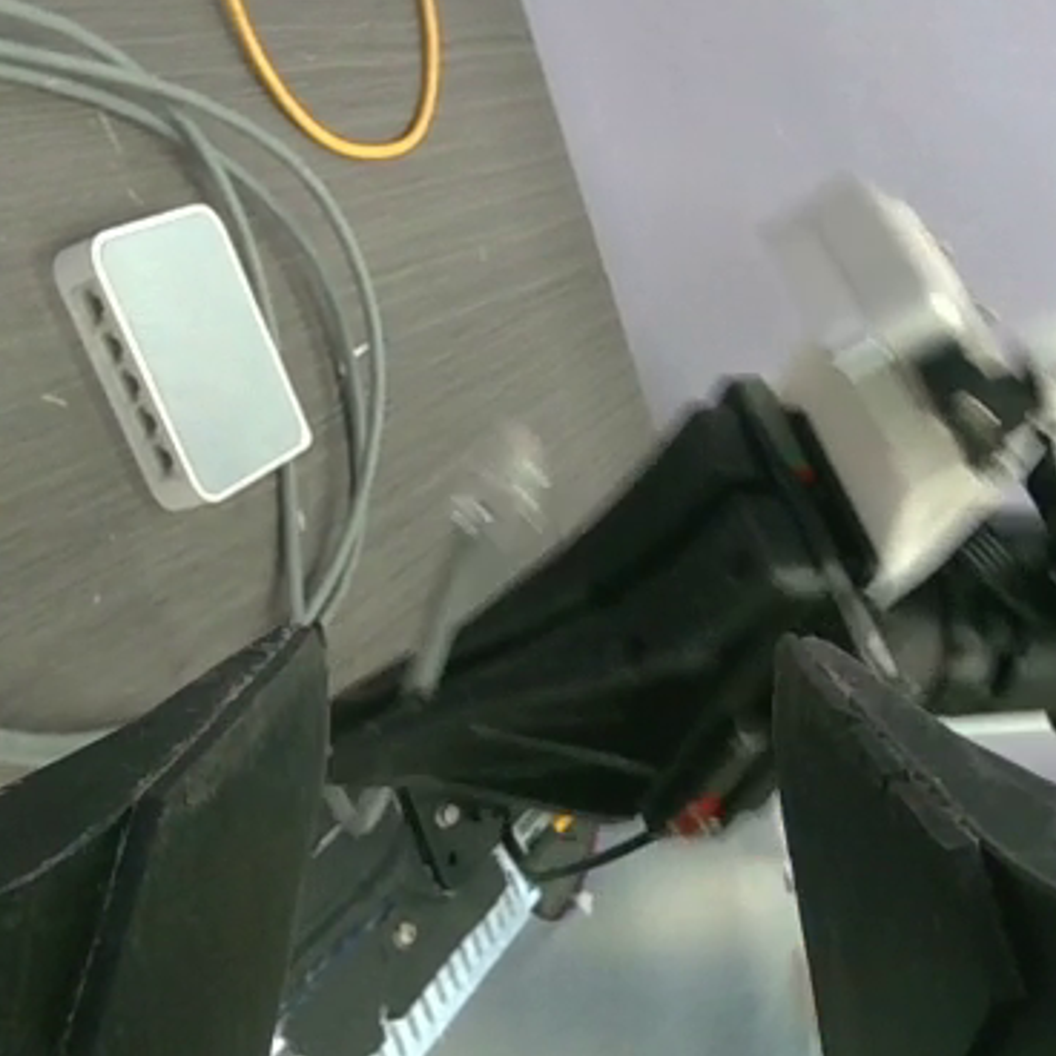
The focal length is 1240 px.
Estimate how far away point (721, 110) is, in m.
0.776
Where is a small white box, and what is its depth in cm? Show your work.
Pixel: (187, 371)
Edges: (126, 224), (243, 489)
Span in the image = √((243 − 126)² + (489 − 224)²) = 290 px
True span ≈ 10.4 cm
Distance = focal length × true span ÷ span in the image = 1240 × 10.4 ÷ 290 = 44.5 cm
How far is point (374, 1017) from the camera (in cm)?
50.1
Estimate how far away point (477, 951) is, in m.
0.568
